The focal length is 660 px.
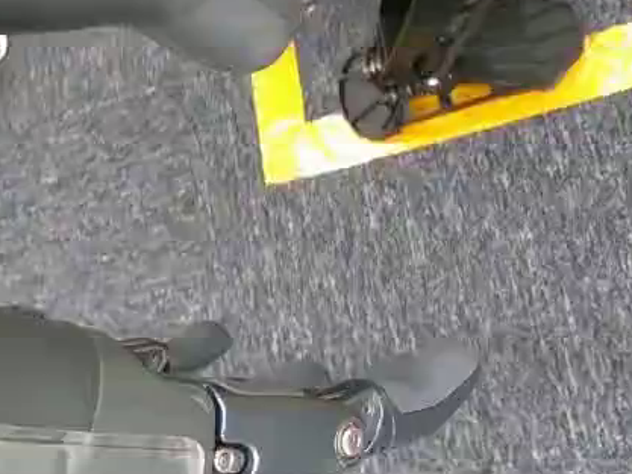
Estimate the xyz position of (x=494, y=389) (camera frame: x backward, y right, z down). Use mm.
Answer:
(-594, 158, 135)

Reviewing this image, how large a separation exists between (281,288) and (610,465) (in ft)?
1.101

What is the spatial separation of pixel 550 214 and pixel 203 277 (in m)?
0.366

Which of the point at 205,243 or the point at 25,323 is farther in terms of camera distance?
the point at 205,243

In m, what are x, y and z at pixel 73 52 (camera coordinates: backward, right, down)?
(-0.832, -0.317, -0.241)

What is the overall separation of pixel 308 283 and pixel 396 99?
204 mm

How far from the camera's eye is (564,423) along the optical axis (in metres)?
0.570

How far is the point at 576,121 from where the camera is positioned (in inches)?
22.91

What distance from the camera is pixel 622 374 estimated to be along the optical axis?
21.83 inches

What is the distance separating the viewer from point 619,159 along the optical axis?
568 mm

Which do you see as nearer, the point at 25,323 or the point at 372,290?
the point at 25,323

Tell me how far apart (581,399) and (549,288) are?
3.75 inches

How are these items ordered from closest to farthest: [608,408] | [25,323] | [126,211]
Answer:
1. [25,323]
2. [608,408]
3. [126,211]

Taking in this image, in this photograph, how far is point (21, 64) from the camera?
87.1 cm

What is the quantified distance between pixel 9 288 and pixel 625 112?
0.753 m

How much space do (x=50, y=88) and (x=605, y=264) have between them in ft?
2.284

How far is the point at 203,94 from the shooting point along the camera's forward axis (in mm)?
743

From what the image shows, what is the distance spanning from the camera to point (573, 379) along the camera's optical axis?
1.866 feet

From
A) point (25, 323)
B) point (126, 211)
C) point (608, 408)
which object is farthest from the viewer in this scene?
point (126, 211)

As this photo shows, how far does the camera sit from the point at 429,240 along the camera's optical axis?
0.628 m

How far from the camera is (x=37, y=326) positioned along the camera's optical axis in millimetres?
116

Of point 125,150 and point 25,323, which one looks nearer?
point 25,323

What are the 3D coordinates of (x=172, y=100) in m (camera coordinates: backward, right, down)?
(-0.762, -0.171, -0.162)
